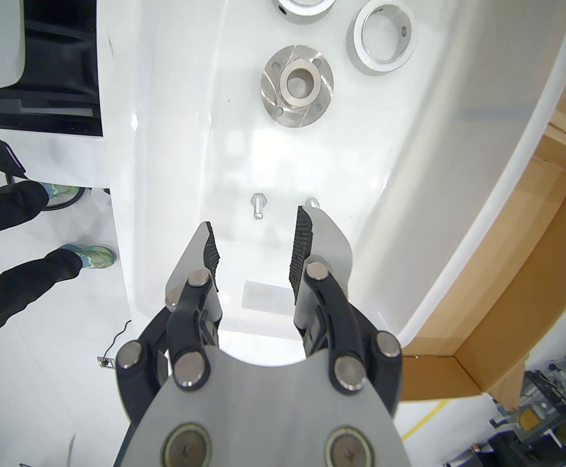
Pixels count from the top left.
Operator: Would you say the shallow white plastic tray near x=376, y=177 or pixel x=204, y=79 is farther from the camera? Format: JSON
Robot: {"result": "shallow white plastic tray near x=376, y=177"}
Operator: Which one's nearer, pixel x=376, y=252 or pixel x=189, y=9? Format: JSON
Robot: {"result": "pixel x=189, y=9"}
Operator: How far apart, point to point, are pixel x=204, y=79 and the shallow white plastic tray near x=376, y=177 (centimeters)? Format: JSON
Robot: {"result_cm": 16.8}
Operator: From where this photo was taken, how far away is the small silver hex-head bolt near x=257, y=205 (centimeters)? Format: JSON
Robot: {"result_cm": 19.9}
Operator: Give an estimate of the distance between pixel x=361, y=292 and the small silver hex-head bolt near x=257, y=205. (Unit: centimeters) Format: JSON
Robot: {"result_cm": 16.0}
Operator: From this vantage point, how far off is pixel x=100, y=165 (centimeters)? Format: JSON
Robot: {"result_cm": 50.6}
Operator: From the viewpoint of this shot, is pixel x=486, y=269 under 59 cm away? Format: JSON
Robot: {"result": true}
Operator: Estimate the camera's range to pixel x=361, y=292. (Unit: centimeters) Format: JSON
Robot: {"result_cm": 24.7}
